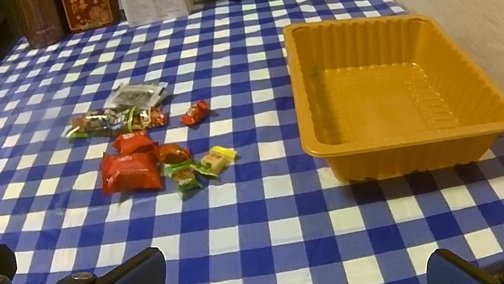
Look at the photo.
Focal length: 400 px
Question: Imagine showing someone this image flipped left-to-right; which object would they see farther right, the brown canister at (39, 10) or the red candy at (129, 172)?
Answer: the brown canister

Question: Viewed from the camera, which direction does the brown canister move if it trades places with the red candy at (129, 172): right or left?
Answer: right

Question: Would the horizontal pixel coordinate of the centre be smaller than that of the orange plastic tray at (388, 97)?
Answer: yes

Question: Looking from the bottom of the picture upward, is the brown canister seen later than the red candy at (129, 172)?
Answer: yes

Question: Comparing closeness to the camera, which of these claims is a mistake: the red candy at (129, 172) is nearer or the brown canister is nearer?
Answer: the brown canister is nearer

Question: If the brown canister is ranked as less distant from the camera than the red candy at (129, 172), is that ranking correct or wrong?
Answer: wrong

